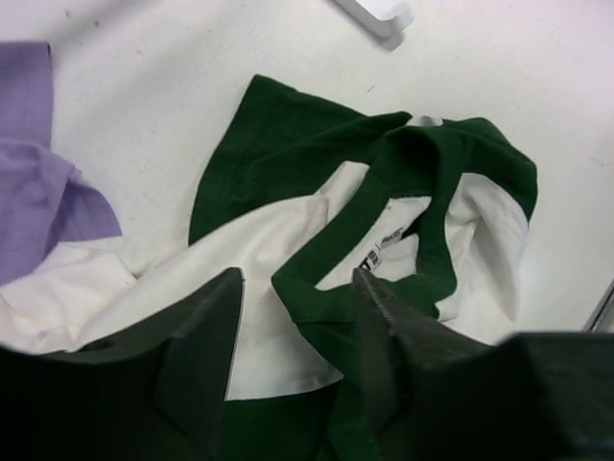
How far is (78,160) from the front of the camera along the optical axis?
29.4 cm

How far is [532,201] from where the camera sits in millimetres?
289

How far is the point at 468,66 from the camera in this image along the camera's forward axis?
362 millimetres

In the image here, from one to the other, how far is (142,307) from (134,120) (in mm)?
175

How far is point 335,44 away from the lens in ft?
1.15

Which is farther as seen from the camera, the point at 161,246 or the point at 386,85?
the point at 386,85

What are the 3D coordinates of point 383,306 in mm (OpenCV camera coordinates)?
(20, 19, 100)

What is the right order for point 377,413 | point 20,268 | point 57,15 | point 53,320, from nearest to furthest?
point 377,413, point 53,320, point 20,268, point 57,15

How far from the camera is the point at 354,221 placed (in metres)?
0.25

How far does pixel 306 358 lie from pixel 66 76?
303mm

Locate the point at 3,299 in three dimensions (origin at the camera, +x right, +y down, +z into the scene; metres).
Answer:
(-0.184, 0.038, 0.223)

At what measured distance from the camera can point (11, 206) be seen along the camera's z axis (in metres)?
0.27

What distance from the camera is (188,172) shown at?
301mm

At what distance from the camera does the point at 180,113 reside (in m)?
0.31

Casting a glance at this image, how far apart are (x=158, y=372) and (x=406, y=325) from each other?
0.05 m

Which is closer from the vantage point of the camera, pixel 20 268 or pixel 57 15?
pixel 20 268

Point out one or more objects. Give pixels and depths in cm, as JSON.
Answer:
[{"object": "t-shirt", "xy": [288, 230], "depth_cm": 25.1}]

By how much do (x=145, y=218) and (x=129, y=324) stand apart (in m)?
0.11
